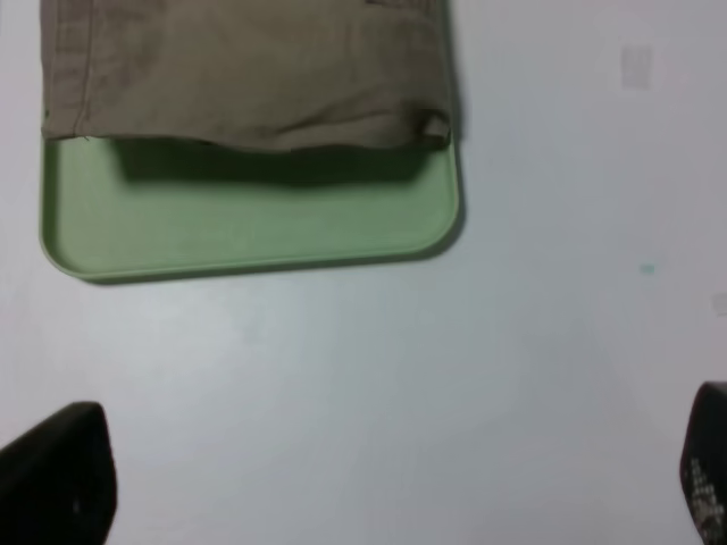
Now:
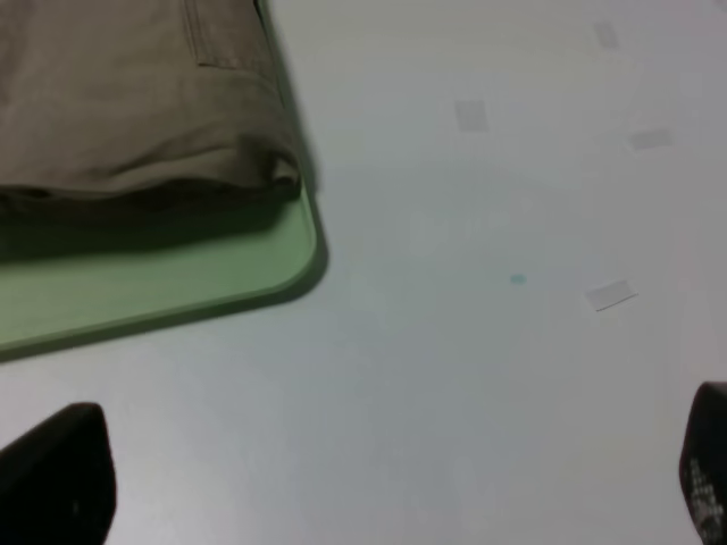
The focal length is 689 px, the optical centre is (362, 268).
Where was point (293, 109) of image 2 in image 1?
[448, 34]
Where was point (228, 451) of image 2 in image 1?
[362, 394]
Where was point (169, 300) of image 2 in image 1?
[315, 243]
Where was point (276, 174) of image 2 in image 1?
[428, 130]
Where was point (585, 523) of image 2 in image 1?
[658, 507]
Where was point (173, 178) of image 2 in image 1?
[335, 144]
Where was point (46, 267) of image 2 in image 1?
[202, 190]
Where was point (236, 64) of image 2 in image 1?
[404, 3]
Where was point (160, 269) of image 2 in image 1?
[307, 209]
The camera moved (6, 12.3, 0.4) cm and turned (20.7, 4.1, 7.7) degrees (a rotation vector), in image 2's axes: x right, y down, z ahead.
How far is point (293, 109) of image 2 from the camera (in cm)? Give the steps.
In image 1: (448, 34)
Lens distortion: small
Without the rotation = (448, 34) rotated by (-20.7, -4.1, -7.7) degrees = (381, 286)
Parallax in y = 286 − 109 = 177 px
Pixels from centre = 286 − 268 = 18 px
Depth = (focal length × move down − pixels from centre × move ahead) ÷ parallax = (689 × 12.3 − 18 × 0.4) ÷ 177 = (8474.7 − 7.2) ÷ 177 = 8467.5 ÷ 177 = 47.8 cm
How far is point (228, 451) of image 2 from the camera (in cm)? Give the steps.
In image 1: (362, 394)
Lens distortion: small
Without the rotation = (362, 394) rotated by (-20.7, -4.1, -7.7) degrees = (347, 685)
Parallax in y = 685 − 451 = 234 px
Pixels from centre = 685 − 268 = 417 px
Depth = (focal length × move down − pixels from centre × move ahead) ÷ parallax = (689 × 12.3 − 417 × 0.4) ÷ 234 = (8474.7 − 166.8) ÷ 234 = 8307.9 ÷ 234 = 35.5 cm
